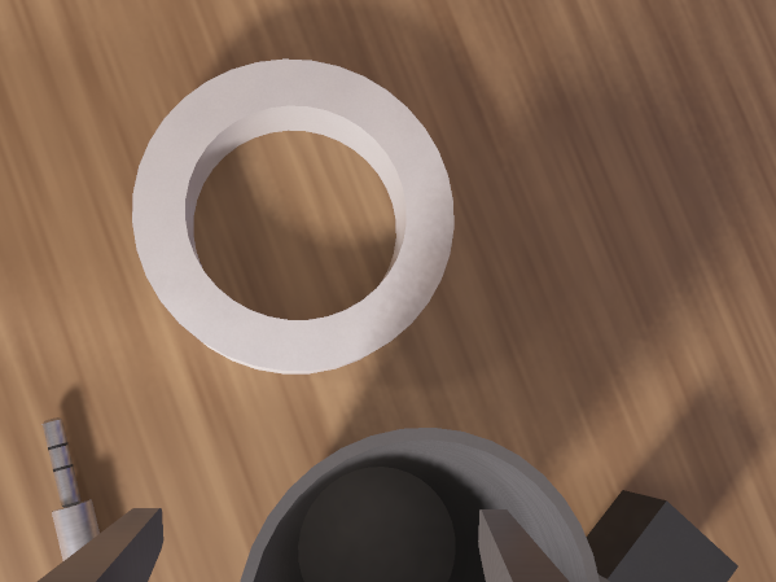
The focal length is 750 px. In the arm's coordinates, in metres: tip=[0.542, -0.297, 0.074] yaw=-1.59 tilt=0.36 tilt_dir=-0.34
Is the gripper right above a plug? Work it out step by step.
Plug: pixel (74, 511)
Going straight down, the gripper lands at: (311, 493)
Offset right in the picture: about -0.076 m
Offset up in the picture: about -0.010 m
Picture right, in the arm's axes = (cos(yaw), sin(yaw)) = (cos(-1.59), sin(-1.59)) = (-0.019, -1.000)
Picture up, in the arm's axes = (-sin(yaw), cos(yaw)) = (1.000, -0.019)
Move = offset right * picture right + offset up * picture up = -0.076 * (-0.019, -1.000) + (-0.010) * (1.000, -0.019) = (-0.009, 0.076) m
New position = tip + move = (0.542, -0.297) + (-0.009, 0.076) = (0.533, -0.221) m
Distance to move = sqrt((-0.009)^2 + 0.076^2) = 0.077 m
Lined up (within 0.02 m)? 0.077 >= 0.02, so no
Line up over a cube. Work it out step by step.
Cube: pixel (657, 560)
Going straight down, the gripper lands at: (311, 493)
Offset right in the picture: about 0.118 m
Offset up in the picture: about -0.027 m
Picture right, in the arm's axes = (cos(yaw), sin(yaw)) = (cos(-1.59), sin(-1.59)) = (-0.019, -1.000)
Picture up, in the arm's axes = (-sin(yaw), cos(yaw)) = (1.000, -0.019)
Move = offset right * picture right + offset up * picture up = 0.118 * (-0.019, -1.000) + (-0.027) * (1.000, -0.019) = (-0.029, -0.117) m
New position = tip + move = (0.542, -0.297) + (-0.029, -0.117) = (0.513, -0.414) m
Distance to move = sqrt((-0.029)^2 + (-0.117)^2) = 0.121 m
Already lined up (within 0.02 m)? 0.121 >= 0.02, so no
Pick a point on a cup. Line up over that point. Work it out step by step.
Cup: pixel (403, 533)
Going straight down, the gripper lands at: (311, 493)
Offset right in the picture: about 0.035 m
Offset up in the picture: about -0.021 m
Picture right, in the arm's axes = (cos(yaw), sin(yaw)) = (cos(-1.59), sin(-1.59)) = (-0.019, -1.000)
Picture up, in the arm's axes = (-sin(yaw), cos(yaw)) = (1.000, -0.019)
Move = offset right * picture right + offset up * picture up = 0.035 * (-0.019, -1.000) + (-0.021) * (1.000, -0.019) = (-0.022, -0.035) m
New position = tip + move = (0.542, -0.297) + (-0.022, -0.035) = (0.520, -0.332) m
Distance to move = sqrt((-0.022)^2 + (-0.035)^2) = 0.041 m
Already lined up (within 0.02 m)? 0.041 >= 0.02, so no
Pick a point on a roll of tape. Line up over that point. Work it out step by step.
Roll of tape: pixel (277, 109)
Going straight down, the gripper lands at: (311, 493)
Offset right in the picture: about -0.013 m
Offset up in the picture: about 0.128 m
Picture right, in the arm's axes = (cos(yaw), sin(yaw)) = (cos(-1.59), sin(-1.59)) = (-0.019, -1.000)
Picture up, in the arm's axes = (-sin(yaw), cos(yaw)) = (1.000, -0.019)
Move = offset right * picture right + offset up * picture up = -0.013 * (-0.019, -1.000) + 0.128 * (1.000, -0.019) = (0.128, 0.011) m
New position = tip + move = (0.542, -0.297) + (0.128, 0.011) = (0.670, -0.286) m
Distance to move = sqrt(0.128^2 + 0.011^2) = 0.128 m
Already lined up (within 0.02 m)? 0.128 >= 0.02, so no
